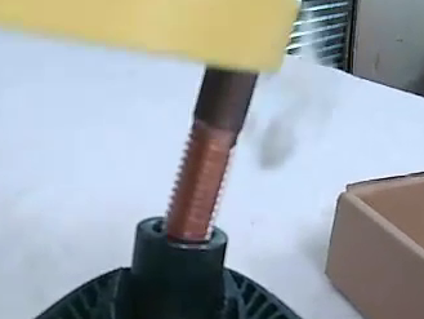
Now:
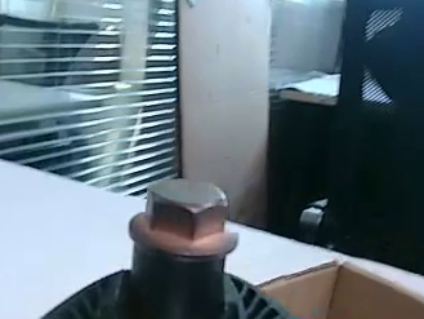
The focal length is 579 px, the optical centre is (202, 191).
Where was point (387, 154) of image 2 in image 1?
out of view
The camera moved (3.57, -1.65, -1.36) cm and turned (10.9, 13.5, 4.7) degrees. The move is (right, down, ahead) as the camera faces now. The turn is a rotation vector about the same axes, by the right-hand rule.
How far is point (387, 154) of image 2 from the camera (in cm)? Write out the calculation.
In image 1: out of view, so can't triangulate
Depth ≈ 69.6 cm
